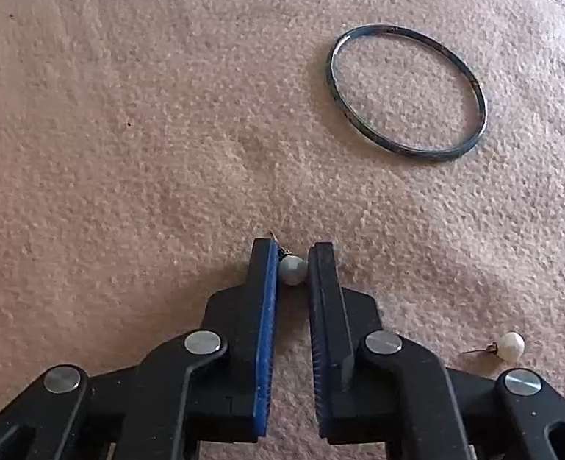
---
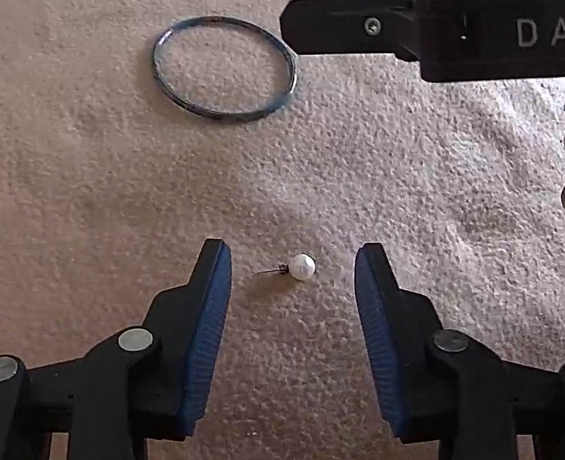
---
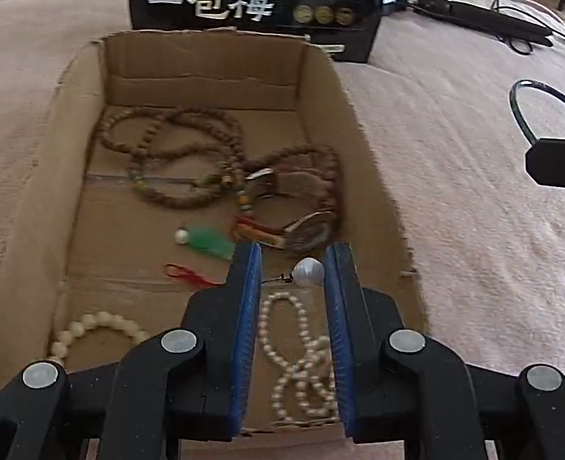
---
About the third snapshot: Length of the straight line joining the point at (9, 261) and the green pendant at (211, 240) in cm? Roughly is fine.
Best guess: 12 cm.

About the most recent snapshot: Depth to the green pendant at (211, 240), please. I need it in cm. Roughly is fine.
It's about 26 cm away.

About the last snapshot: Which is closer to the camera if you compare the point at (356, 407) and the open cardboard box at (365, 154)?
The point at (356, 407) is nearer the lens.

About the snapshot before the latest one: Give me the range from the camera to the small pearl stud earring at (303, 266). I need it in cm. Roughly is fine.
Maybe 16 cm.

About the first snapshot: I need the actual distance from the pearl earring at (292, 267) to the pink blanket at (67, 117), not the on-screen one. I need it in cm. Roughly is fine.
About 9 cm.

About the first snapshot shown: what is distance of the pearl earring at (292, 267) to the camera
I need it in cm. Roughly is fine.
13 cm or so.

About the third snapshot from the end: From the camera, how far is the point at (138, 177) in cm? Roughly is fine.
About 14 cm from the camera.

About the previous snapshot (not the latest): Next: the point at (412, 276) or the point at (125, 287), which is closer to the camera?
The point at (125, 287) is nearer the lens.

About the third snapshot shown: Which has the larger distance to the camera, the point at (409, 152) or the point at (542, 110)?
It's the point at (542, 110).

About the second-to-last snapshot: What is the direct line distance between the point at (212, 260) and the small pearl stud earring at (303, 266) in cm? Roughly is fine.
Roughly 6 cm in a straight line.

